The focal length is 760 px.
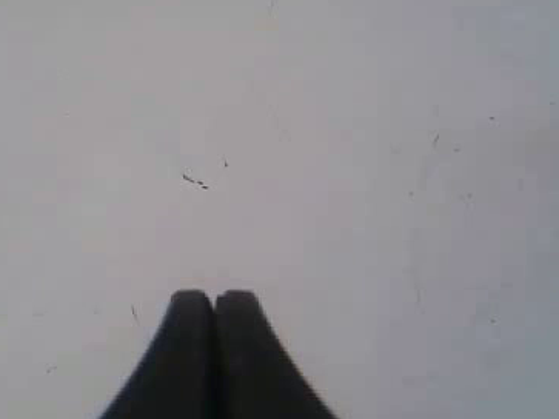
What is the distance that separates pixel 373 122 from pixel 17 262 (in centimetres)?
16.3

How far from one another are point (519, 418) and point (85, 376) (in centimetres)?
13.6

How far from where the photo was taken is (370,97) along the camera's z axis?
1.157 ft

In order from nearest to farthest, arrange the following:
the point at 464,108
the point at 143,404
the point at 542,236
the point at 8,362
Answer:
1. the point at 143,404
2. the point at 8,362
3. the point at 542,236
4. the point at 464,108

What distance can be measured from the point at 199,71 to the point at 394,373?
18.0 centimetres

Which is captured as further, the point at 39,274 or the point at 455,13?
the point at 455,13

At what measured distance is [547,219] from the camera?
11.91 inches

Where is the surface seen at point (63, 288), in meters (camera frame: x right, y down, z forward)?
(-0.078, 0.029, 0.273)

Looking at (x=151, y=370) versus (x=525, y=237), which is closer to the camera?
(x=151, y=370)

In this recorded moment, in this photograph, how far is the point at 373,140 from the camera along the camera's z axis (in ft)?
1.091

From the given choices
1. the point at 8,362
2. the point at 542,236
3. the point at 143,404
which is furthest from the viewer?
the point at 542,236

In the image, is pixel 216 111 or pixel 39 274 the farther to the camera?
pixel 216 111

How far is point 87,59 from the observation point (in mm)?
373

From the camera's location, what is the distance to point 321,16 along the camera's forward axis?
1.314ft

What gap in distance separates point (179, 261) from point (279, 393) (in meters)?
0.199

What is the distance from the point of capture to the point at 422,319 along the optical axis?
0.884 ft

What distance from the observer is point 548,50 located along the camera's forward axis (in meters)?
0.380

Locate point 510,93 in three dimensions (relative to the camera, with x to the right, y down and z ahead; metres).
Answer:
(0.105, -0.054, 0.357)

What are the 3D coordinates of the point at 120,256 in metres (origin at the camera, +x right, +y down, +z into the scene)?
(-0.060, 0.018, 0.284)

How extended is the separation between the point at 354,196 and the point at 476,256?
0.051 meters

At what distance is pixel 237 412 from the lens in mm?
85

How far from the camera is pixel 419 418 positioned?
0.244 meters

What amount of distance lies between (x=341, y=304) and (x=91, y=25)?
21.8cm
